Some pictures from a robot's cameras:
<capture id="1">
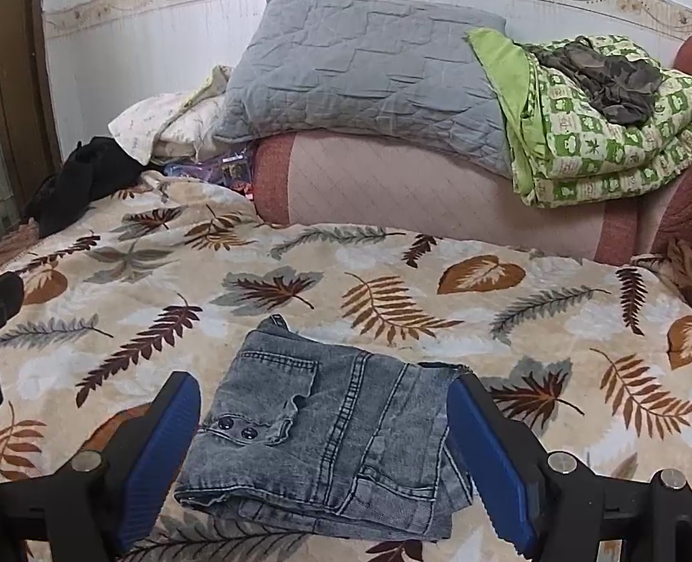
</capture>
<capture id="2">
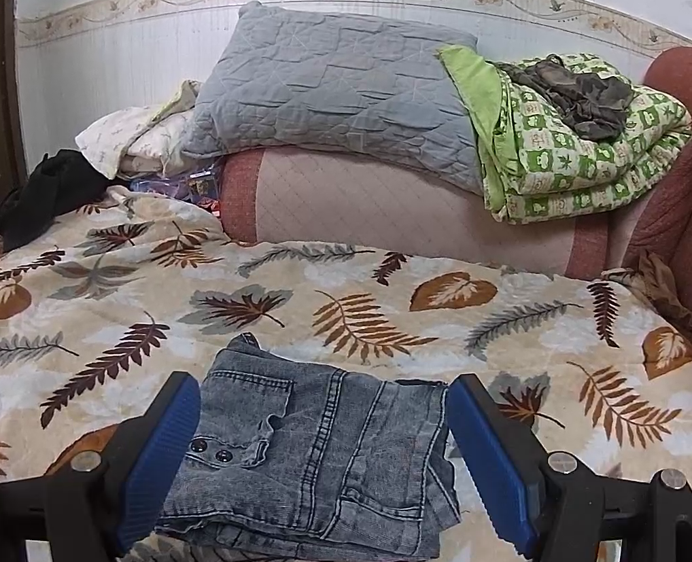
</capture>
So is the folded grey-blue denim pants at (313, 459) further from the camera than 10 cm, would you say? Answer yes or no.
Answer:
yes
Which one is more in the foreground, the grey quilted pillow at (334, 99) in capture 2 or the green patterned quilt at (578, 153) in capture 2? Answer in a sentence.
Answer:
It's the green patterned quilt.
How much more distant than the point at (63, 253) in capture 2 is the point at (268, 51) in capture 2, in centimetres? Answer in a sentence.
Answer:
That's about 10.4 cm.
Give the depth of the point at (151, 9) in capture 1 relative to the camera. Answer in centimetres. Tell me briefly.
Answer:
93.6 cm or so.
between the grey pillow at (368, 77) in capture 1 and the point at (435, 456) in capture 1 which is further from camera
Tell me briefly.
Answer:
Probably the grey pillow at (368, 77) in capture 1.
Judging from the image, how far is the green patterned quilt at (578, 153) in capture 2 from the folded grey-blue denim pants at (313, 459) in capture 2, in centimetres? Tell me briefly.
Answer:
60.6 cm or so.
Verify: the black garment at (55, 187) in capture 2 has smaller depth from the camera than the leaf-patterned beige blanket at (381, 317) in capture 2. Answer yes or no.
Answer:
no
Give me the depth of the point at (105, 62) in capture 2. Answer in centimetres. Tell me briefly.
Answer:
97.5 cm, roughly.
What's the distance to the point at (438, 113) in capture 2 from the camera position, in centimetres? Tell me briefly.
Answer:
68.9 cm.
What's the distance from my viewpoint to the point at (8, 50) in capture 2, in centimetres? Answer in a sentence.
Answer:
I'd say 84.6 cm.
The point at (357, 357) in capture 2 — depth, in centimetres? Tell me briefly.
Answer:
51.6 cm, roughly.
